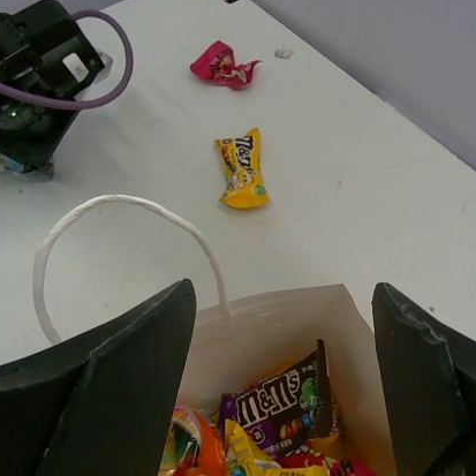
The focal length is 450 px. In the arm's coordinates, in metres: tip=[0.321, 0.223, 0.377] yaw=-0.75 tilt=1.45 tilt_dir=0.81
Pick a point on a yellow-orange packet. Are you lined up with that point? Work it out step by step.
Yellow-orange packet: at (244, 193)
Where the gripper would land if lowered vertically: (263, 417)
Gap right in the picture ≈ -0.034 m
Gap up in the picture ≈ 0.288 m
Picture right, in the arm's axes = (cos(yaw), sin(yaw)) = (cos(-0.75), sin(-0.75)) = (0.732, -0.682)
Picture up, in the arm's axes = (-sin(yaw), cos(yaw)) = (0.682, 0.732)
Move = gap right · picture right + gap up · picture up = -0.034 · (0.732, -0.682) + 0.288 · (0.682, 0.732) = (0.172, 0.234) m
Goal = tip + move = (0.321, 0.223) + (0.172, 0.234) = (0.493, 0.457) m
Distance to move = √(0.172² + 0.234²) = 0.290 m
Lined up (within 0.02 m)? 0.290 ≥ 0.02, so no
